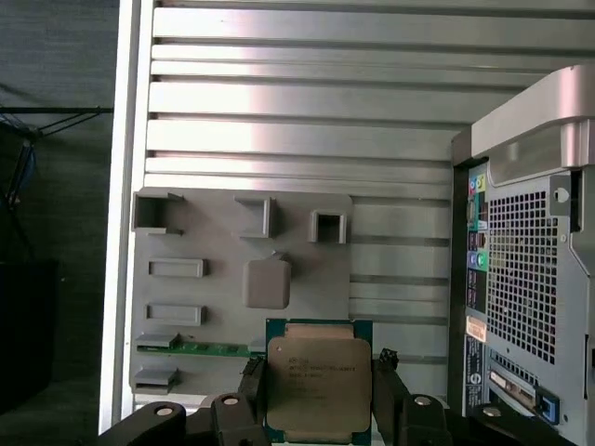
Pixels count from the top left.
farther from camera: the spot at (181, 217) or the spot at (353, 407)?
spot at (181, 217)

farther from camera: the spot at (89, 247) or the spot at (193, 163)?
spot at (89, 247)

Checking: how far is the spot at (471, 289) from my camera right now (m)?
0.339

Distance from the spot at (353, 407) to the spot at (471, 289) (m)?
0.235

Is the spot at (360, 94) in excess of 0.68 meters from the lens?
No.

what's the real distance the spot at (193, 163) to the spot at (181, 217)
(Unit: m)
0.058

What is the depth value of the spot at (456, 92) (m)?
0.372

